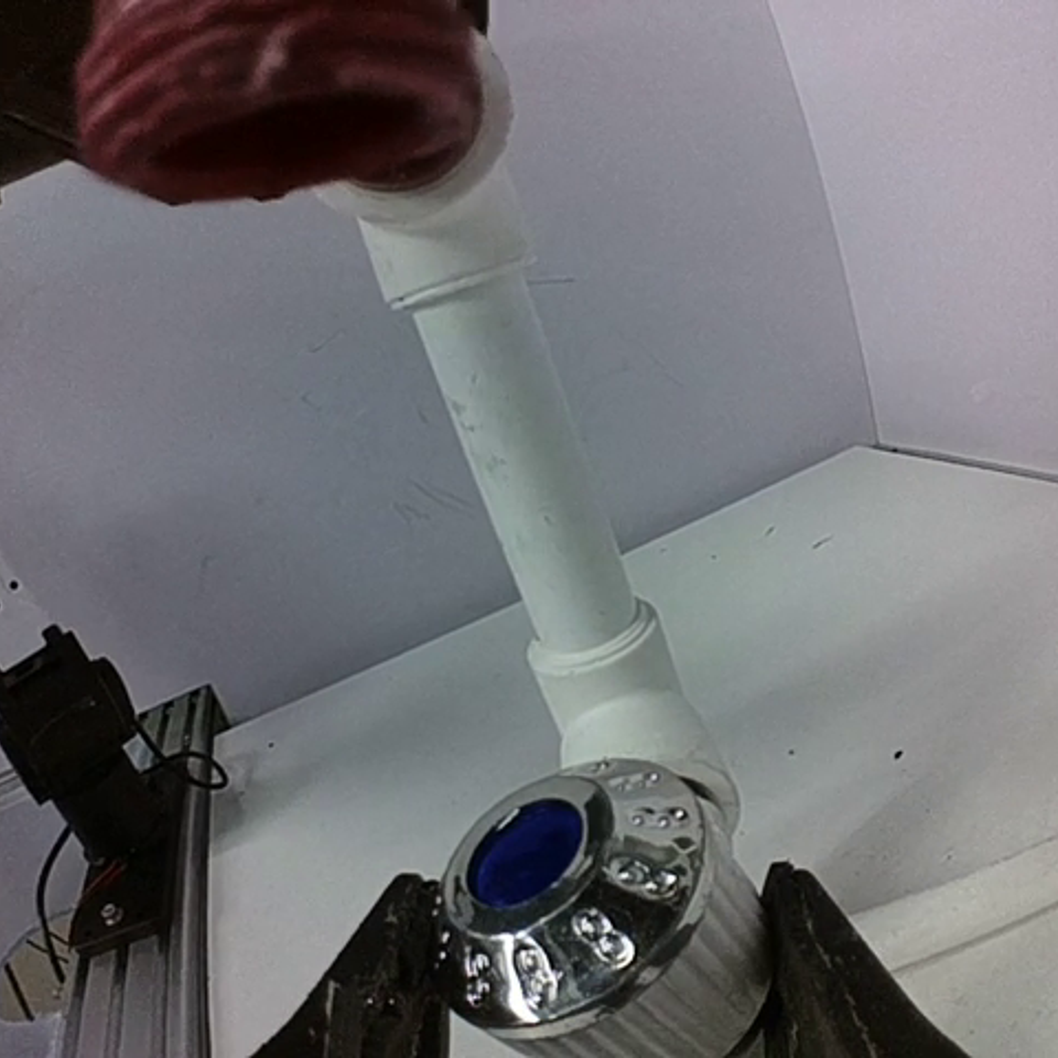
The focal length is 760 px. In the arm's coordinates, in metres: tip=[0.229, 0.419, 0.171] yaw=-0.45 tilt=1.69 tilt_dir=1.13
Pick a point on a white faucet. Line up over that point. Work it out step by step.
White faucet: pixel (574, 904)
Where the gripper would land: (616, 910)
Offset right in the picture ≈ -0.005 m
Offset up in the picture ≈ -0.012 m
Picture right, in the arm's axes = (cos(yaw), sin(yaw)) = (cos(-0.45), sin(-0.45)) = (0.900, -0.435)
Picture up, in the arm's axes = (-sin(yaw), cos(yaw)) = (0.435, 0.900)
Move = offset right × picture right + offset up × picture up = -0.005 × (0.900, -0.435) + (-0.012) × (0.435, 0.900) = (-0.010, -0.009) m
Target = tip + move = (0.229, 0.419) + (-0.010, -0.009) = (0.219, 0.410) m
Length of the move = √((-0.010)² + (-0.009)²) = 0.013 m
Lined up already (within 0.02 m)? 0.013 < 0.02, so yes
